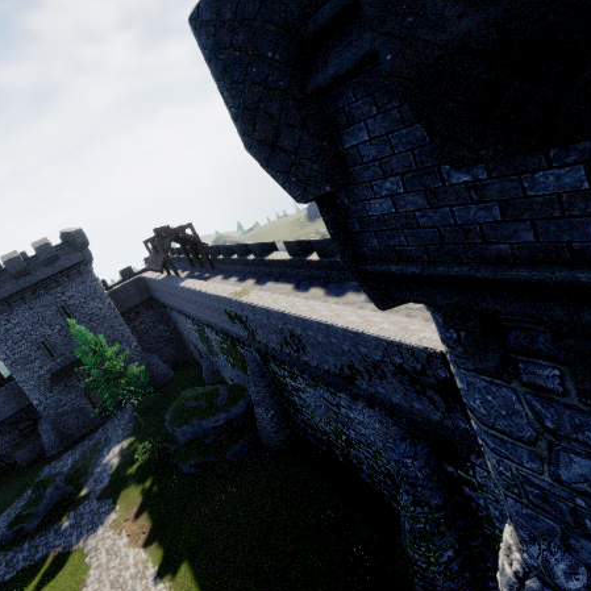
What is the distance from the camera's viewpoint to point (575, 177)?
215cm

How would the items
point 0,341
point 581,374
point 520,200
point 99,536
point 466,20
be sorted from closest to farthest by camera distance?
point 466,20 → point 520,200 → point 581,374 → point 99,536 → point 0,341

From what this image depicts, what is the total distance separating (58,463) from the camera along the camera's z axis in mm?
37164

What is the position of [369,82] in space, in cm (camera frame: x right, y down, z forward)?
(53, -153, 291)

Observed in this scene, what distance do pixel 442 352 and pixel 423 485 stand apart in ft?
20.5

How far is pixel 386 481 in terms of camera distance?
59.5ft

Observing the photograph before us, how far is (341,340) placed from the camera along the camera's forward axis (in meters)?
13.1

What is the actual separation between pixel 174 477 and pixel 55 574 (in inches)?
304

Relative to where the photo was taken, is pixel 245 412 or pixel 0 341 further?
pixel 0 341

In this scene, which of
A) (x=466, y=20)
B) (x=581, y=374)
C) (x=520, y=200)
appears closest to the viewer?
(x=466, y=20)

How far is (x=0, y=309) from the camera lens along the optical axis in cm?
3728

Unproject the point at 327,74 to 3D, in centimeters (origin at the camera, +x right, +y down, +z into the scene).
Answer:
(24, -167, 308)

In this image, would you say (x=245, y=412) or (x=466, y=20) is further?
(x=245, y=412)

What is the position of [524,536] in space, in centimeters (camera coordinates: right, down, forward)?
(290, 302, 539)

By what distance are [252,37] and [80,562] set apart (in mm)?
29645

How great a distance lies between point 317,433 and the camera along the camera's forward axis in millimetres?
22904

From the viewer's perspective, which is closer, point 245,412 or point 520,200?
point 520,200

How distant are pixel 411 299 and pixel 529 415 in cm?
168

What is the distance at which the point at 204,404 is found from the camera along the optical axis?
28.7 metres

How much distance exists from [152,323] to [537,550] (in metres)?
44.9

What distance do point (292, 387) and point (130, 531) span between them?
1318cm

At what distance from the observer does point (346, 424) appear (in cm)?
1840

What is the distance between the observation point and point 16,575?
26.1m
